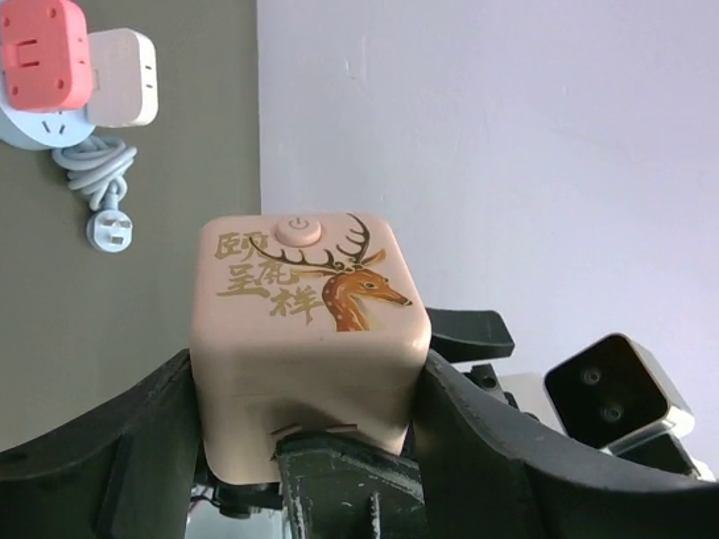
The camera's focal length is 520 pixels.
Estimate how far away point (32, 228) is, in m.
0.388
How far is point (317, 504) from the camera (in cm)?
13.6
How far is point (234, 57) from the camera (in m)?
0.641
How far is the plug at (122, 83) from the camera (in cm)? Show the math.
Physical size ≈ 6.7 cm
Endpoints: (122, 29), (122, 127)
Size in pixels = 127 - 29 = 98 px
Distance = focal length * physical size / size in pixels = 520 * 6.7 / 98 = 35.6 cm
